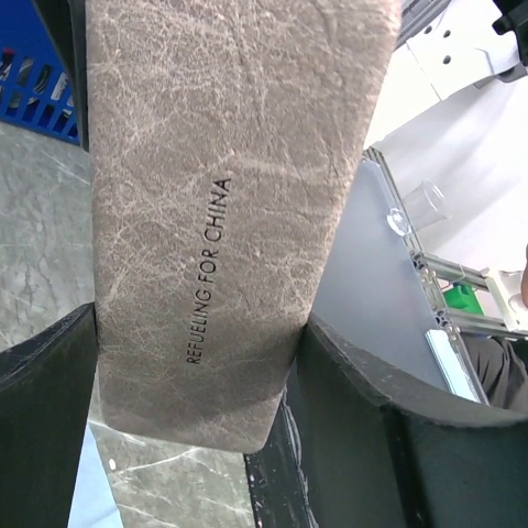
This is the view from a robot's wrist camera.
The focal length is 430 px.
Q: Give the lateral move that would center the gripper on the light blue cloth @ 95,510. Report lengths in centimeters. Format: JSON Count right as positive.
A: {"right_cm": -8.6}
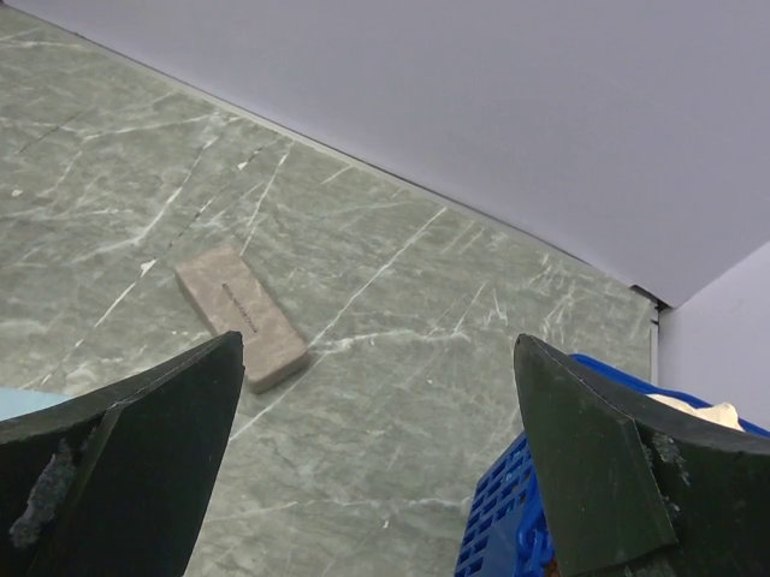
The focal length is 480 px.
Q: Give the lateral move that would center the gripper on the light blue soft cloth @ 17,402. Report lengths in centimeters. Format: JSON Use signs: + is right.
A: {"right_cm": -32.6}
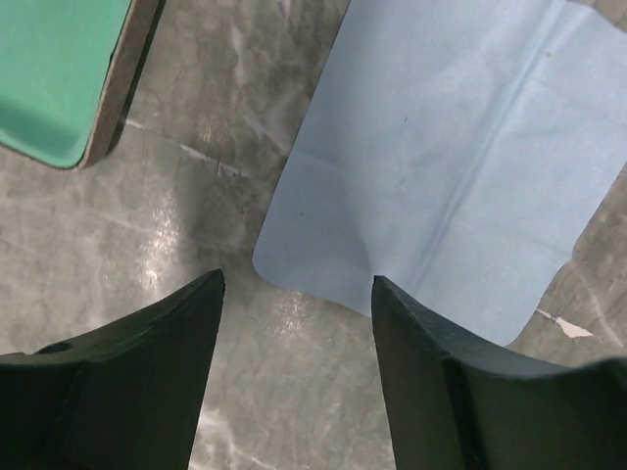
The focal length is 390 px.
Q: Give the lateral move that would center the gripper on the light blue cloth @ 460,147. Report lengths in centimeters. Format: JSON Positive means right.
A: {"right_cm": 6.4}
